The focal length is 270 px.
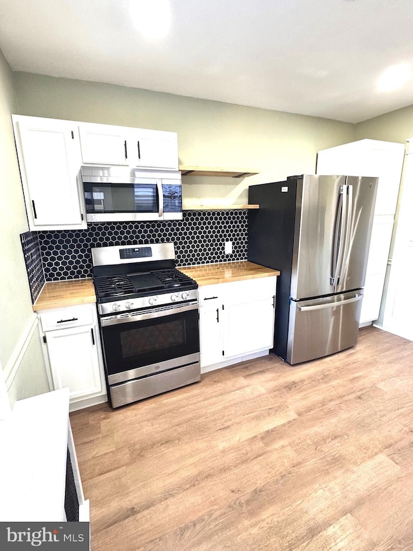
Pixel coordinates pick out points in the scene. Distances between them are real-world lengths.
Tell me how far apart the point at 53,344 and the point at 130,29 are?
2088 mm

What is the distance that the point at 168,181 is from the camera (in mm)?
2225

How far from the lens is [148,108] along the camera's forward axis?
2438 millimetres

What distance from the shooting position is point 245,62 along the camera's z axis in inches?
77.8

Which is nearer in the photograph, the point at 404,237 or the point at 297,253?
the point at 297,253

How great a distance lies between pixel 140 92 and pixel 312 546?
3.30 m

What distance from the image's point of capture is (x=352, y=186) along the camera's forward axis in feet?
8.13

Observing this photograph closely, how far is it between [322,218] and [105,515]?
2.58 m

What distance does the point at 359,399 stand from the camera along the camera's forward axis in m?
2.22

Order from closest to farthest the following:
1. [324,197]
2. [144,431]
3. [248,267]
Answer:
[144,431], [324,197], [248,267]

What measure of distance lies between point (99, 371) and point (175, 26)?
2.37 metres

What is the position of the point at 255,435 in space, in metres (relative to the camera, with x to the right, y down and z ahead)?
(0.35, 1.13, 1.90)

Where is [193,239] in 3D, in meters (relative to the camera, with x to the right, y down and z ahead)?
(-0.13, -0.38, 2.86)

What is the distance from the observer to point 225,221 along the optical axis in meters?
2.99

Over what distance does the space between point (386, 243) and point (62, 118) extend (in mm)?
3568

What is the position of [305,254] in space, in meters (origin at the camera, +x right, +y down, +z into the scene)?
(0.91, -0.19, 2.46)

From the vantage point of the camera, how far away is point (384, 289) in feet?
11.0

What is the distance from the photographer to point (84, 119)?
7.39 ft

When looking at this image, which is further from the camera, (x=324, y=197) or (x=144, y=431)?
(x=324, y=197)

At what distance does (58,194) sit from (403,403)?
316 centimetres

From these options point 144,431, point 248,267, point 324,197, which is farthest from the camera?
point 248,267

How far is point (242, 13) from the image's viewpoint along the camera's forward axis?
1.47 metres

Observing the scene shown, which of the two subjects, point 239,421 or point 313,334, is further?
point 313,334
